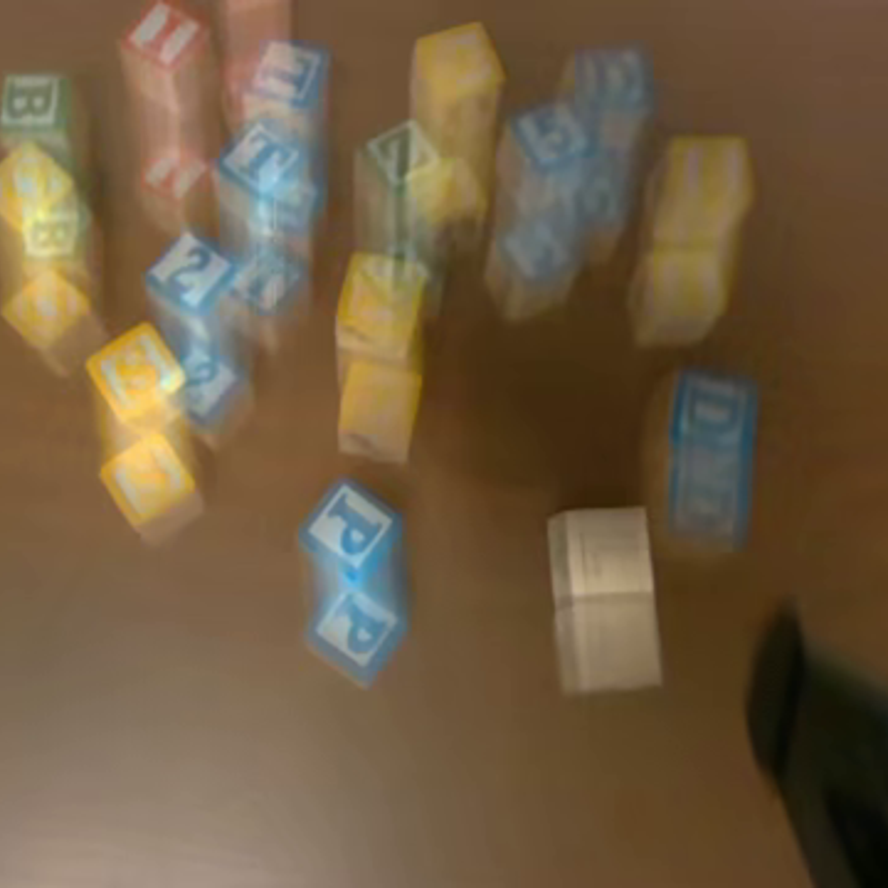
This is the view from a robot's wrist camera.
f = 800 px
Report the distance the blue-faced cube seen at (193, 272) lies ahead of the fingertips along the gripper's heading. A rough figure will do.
29 cm
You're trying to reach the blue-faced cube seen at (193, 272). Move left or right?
left
